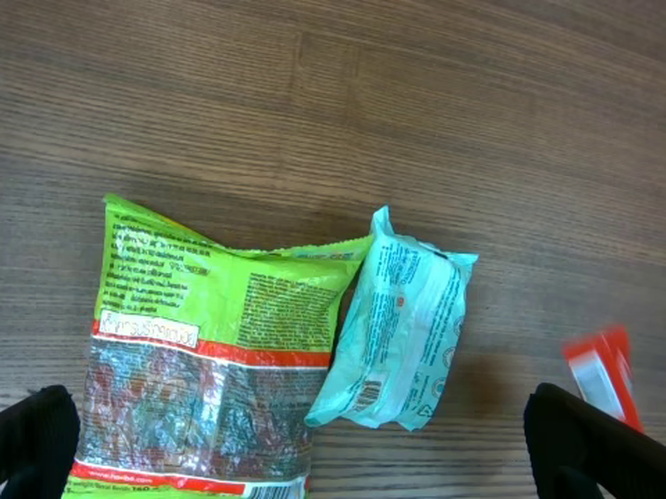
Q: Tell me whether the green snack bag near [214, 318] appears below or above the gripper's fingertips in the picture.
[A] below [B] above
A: B
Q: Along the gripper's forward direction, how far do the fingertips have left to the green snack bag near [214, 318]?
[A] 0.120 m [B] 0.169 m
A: A
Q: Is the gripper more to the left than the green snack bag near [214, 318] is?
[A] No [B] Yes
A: A
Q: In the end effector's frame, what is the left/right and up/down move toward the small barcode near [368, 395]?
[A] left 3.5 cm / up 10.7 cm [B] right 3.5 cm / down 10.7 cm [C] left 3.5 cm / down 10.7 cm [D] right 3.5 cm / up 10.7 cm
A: B
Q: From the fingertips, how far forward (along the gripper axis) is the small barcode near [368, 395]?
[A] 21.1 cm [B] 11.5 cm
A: B
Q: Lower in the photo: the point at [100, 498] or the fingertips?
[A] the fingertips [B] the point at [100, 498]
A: B
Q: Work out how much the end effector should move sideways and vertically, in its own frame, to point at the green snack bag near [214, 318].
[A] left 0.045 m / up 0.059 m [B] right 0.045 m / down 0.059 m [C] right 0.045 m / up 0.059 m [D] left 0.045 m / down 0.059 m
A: D
